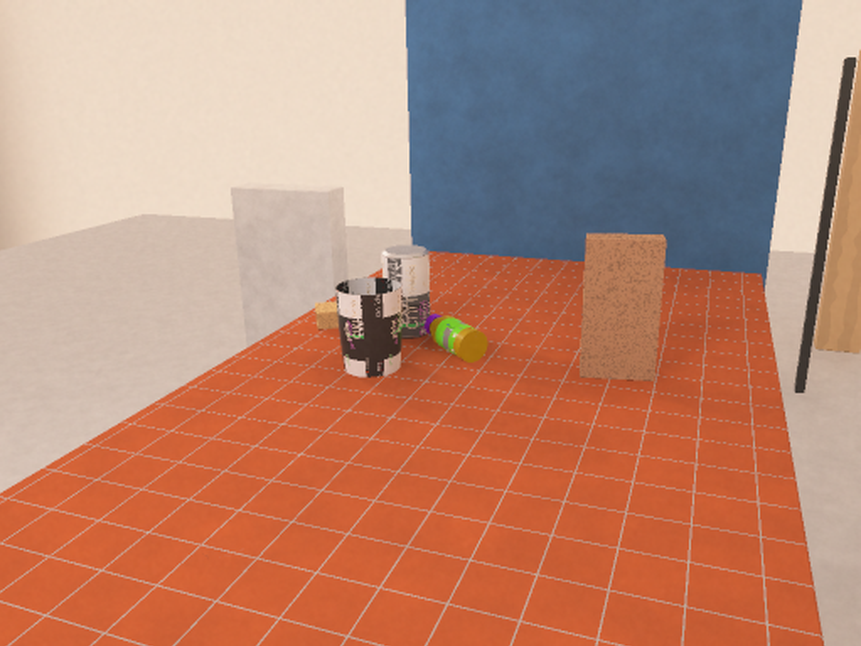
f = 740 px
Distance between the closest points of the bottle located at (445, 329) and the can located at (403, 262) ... 0.011 metres
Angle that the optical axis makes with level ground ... 19 deg
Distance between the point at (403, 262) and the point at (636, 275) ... 0.314 metres
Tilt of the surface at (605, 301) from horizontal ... 90 deg
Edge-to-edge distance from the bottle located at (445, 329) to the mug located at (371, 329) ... 0.059 metres
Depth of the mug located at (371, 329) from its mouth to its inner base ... 0.098 metres
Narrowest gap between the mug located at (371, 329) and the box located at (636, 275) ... 0.220 metres
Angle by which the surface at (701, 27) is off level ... 90 deg
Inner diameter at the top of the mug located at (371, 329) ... 0.079 metres
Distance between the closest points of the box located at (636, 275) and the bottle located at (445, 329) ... 0.119 metres
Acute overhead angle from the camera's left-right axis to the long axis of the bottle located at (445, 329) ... 61 deg
